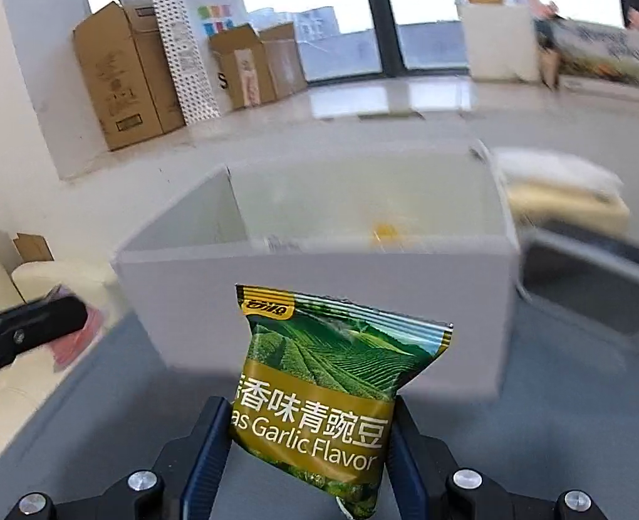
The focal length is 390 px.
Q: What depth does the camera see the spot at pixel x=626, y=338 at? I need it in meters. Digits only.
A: 0.234
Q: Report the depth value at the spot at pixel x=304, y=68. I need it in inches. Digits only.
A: 41.4
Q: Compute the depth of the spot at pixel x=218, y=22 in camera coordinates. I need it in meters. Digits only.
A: 0.860
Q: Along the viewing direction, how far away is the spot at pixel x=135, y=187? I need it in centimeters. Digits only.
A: 72.6
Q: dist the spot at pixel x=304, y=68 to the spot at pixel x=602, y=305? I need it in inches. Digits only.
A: 41.0
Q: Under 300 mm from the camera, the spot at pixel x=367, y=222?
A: no
